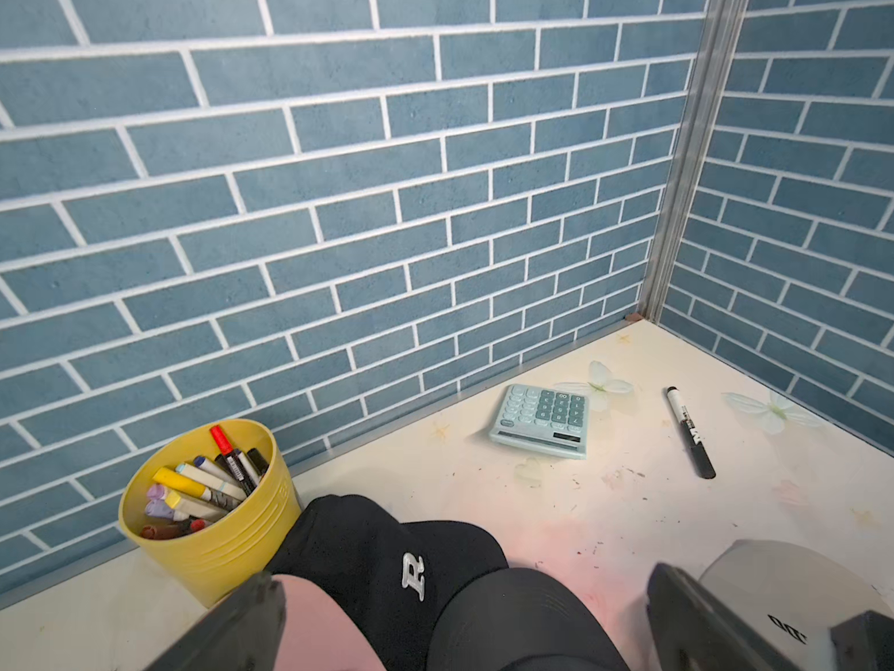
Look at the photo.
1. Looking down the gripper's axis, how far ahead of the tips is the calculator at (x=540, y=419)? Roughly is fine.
I'd say 37 centimeters.
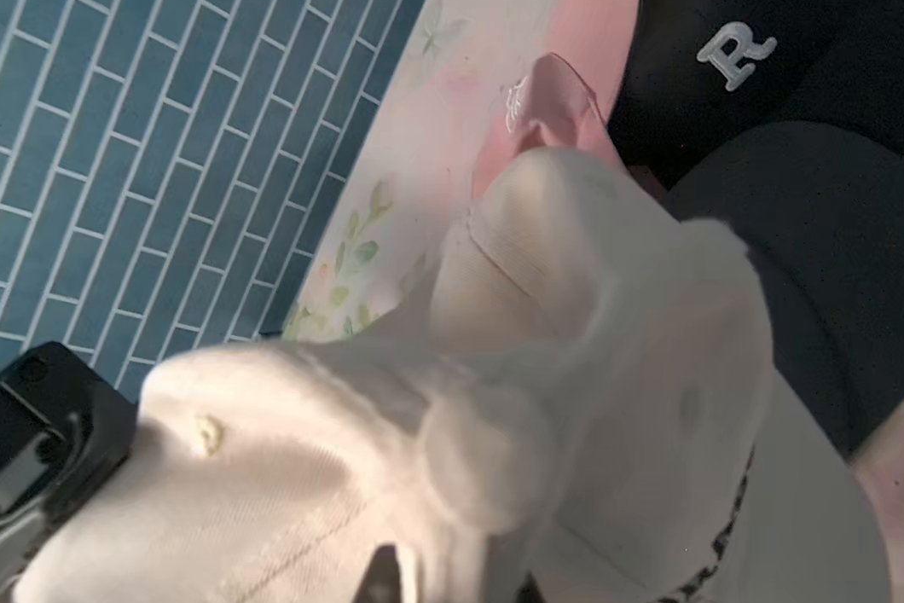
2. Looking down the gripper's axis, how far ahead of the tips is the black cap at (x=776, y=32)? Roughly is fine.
I'd say 29 centimeters.
